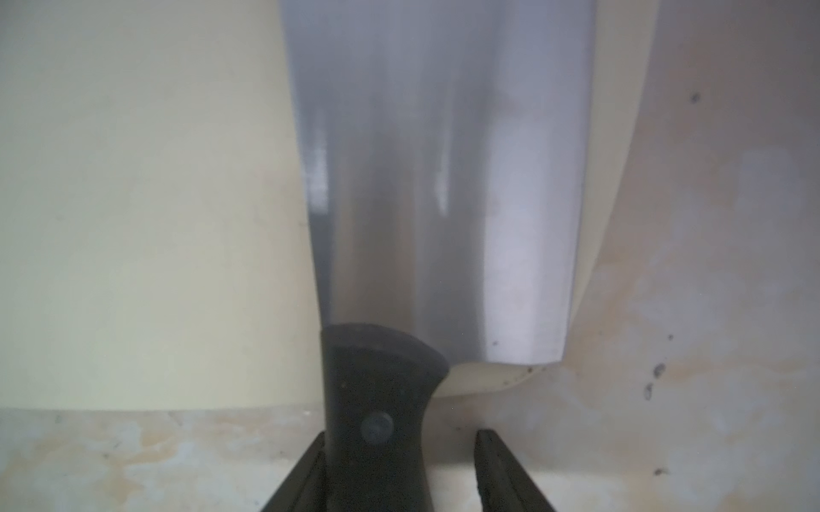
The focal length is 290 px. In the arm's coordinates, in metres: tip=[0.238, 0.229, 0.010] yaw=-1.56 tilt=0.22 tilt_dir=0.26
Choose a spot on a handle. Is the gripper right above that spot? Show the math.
Handle: at (377, 421)
Where the gripper would land: (407, 426)
Gap right in the picture ≈ -0.007 m
Gap up in the picture ≈ 0.017 m
Picture right, in the arm's axes = (cos(yaw), sin(yaw)) = (cos(-1.56), sin(-1.56)) = (0.011, -1.000)
Picture up, in the arm's axes = (-sin(yaw), cos(yaw)) = (1.000, 0.011)
Move = gap right × picture right + gap up × picture up = -0.007 × (0.011, -1.000) + 0.017 × (1.000, 0.011) = (0.017, 0.007) m
Target = tip + move = (0.238, 0.229) + (0.017, 0.007) = (0.255, 0.236) m
Distance to move = √(0.017² + 0.007²) = 0.018 m
Lined up (within 0.02 m)? 0.018 < 0.02, so yes
